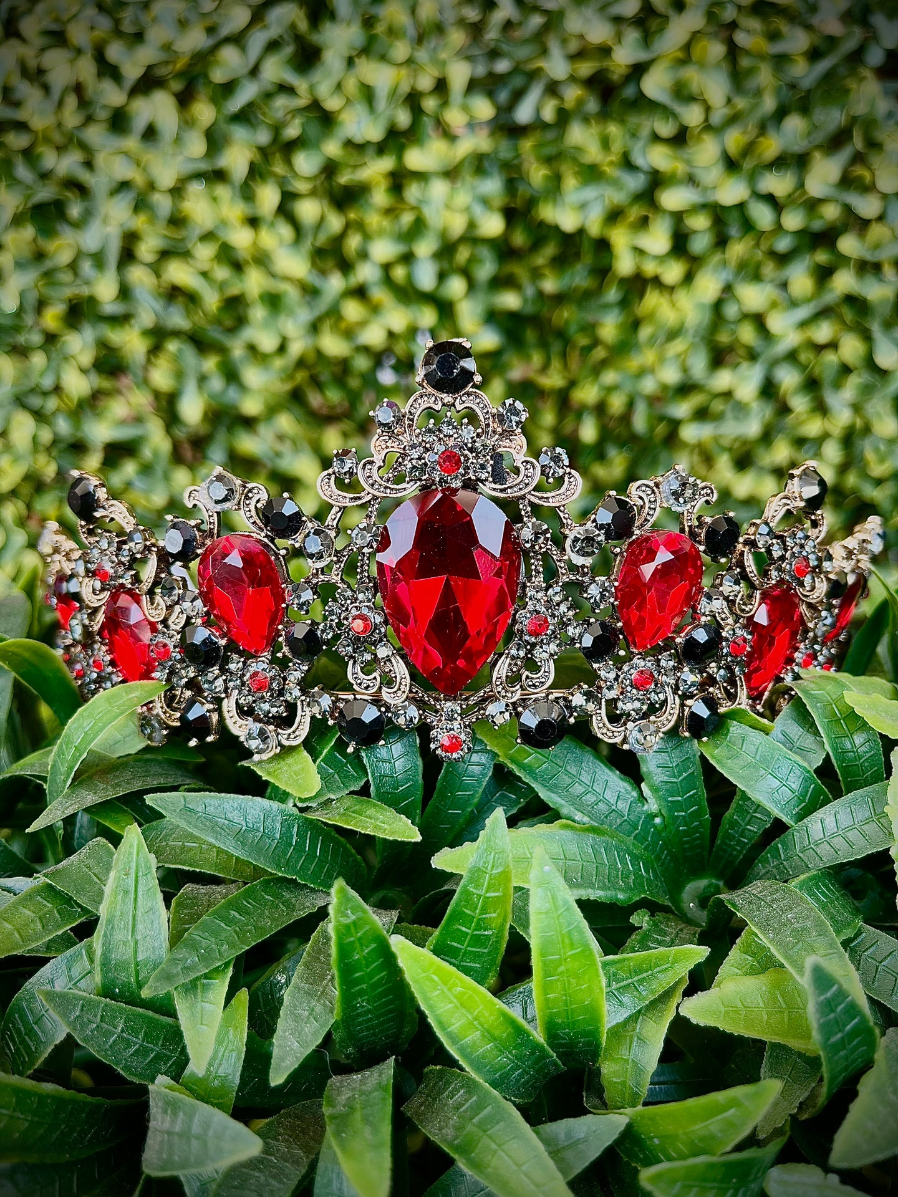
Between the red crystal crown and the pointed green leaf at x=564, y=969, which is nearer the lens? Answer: the pointed green leaf
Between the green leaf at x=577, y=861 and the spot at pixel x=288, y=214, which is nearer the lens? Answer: the green leaf at x=577, y=861
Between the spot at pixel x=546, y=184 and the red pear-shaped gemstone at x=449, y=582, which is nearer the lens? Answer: the red pear-shaped gemstone at x=449, y=582
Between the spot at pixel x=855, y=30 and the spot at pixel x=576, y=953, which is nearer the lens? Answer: the spot at pixel x=576, y=953
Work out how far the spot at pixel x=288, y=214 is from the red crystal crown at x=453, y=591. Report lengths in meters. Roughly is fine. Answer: 0.09 m
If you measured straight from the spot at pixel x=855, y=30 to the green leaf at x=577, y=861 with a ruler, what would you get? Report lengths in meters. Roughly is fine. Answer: 0.16 m
